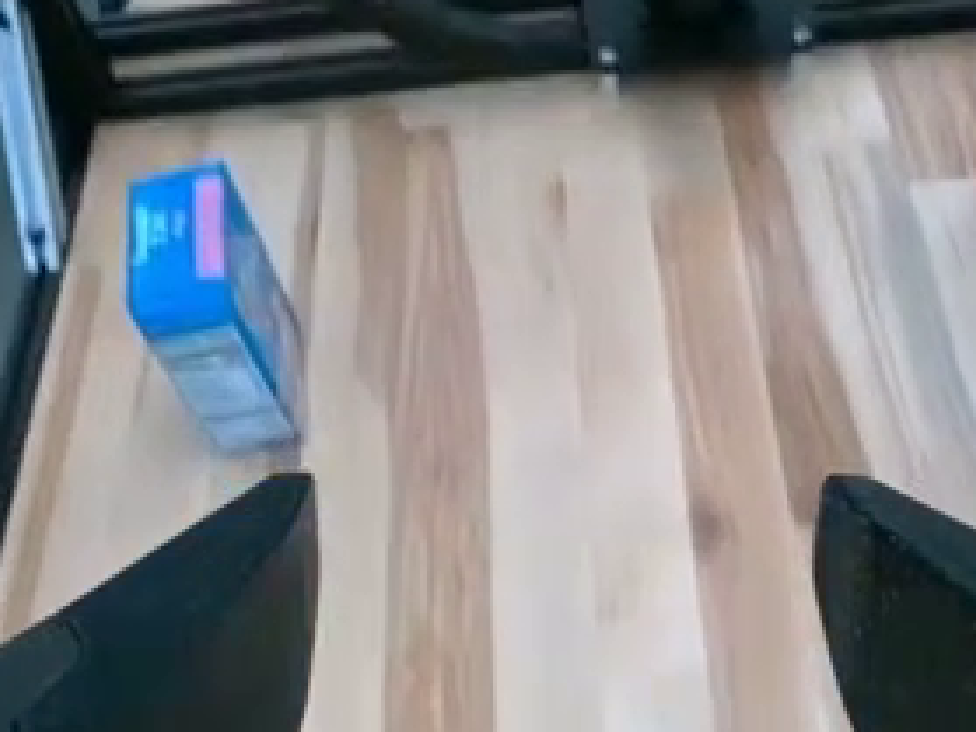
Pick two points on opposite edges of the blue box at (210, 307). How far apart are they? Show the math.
Physical span: about 13.8 cm
Endpoints: (152, 177), (272, 446)
Span in the image = sqrt((272 - 152)^2 + (446 - 177)^2) = 295 px
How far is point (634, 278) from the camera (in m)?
0.578
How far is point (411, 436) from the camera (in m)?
0.544
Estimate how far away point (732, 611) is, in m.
0.478
